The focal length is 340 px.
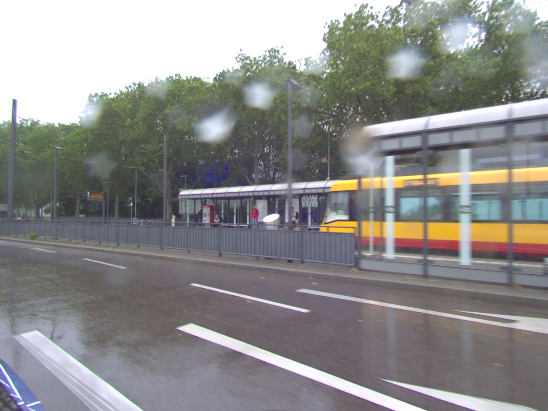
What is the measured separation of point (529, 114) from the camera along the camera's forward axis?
18.6 ft

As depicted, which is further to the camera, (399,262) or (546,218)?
(546,218)

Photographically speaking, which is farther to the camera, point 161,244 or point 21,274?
point 161,244

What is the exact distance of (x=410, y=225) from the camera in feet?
42.9

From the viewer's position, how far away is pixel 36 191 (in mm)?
80136

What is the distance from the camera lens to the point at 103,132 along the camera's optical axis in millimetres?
40768

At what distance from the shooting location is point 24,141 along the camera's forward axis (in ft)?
242

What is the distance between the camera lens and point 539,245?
35.1 feet

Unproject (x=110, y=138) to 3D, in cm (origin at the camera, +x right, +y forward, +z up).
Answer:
(-2432, 5087, 965)

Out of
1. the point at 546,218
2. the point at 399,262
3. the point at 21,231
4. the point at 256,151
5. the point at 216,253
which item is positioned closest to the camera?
the point at 399,262

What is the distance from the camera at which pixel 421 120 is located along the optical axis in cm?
696

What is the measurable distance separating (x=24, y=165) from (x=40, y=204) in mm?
15260

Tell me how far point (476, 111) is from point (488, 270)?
2.86 metres

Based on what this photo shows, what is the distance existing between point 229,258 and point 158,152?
107ft

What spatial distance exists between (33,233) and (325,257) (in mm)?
17415

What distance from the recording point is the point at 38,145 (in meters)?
64.4

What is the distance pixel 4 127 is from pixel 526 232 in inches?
3796

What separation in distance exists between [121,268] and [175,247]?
3564 mm

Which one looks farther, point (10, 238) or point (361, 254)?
point (10, 238)

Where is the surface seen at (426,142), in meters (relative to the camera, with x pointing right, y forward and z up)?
(2.97, 6.64, 1.20)

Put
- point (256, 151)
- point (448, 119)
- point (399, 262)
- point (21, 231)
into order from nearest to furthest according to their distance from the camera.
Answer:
point (448, 119)
point (399, 262)
point (21, 231)
point (256, 151)

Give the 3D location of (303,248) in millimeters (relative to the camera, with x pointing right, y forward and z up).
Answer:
(705, 8240, -998)

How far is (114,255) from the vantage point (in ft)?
39.9
